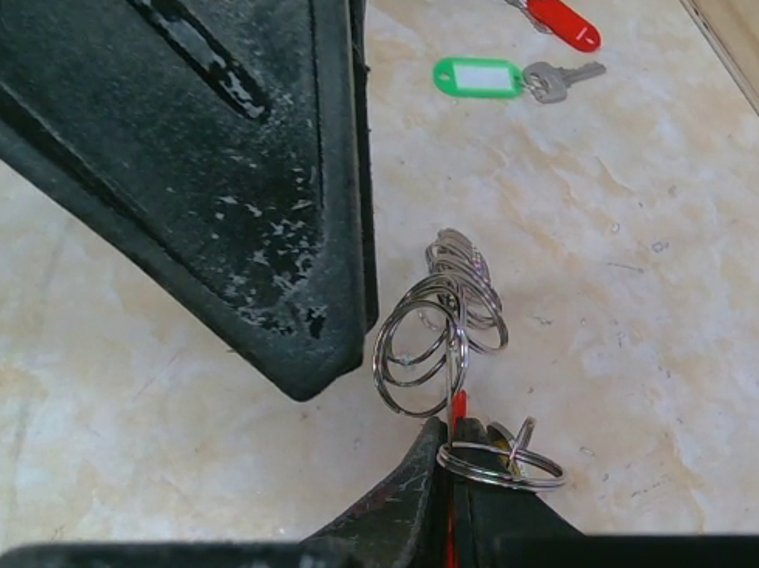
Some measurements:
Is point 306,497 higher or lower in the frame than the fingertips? lower
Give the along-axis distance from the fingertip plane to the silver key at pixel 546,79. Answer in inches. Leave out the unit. 9.4
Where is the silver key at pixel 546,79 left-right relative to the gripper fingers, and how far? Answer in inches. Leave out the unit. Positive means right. +1.7
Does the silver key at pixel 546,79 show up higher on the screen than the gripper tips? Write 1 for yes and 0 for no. 1
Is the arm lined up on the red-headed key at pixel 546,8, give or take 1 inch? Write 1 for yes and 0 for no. 0
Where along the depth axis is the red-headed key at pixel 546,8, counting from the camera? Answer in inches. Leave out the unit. 13.3
